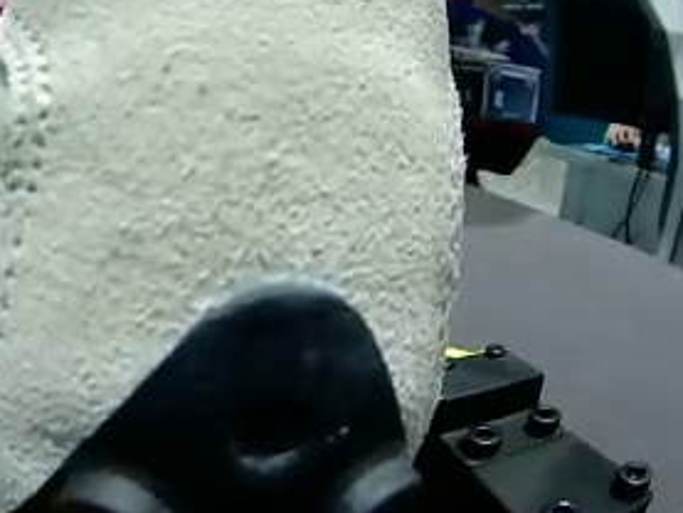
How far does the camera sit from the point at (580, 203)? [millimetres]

~1121 mm

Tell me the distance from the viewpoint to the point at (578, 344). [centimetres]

~20.8 cm

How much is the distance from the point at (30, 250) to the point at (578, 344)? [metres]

~0.215 m

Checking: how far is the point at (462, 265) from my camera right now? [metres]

~0.284 m

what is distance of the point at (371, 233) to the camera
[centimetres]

~5.5 cm

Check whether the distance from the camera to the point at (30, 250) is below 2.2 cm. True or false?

false

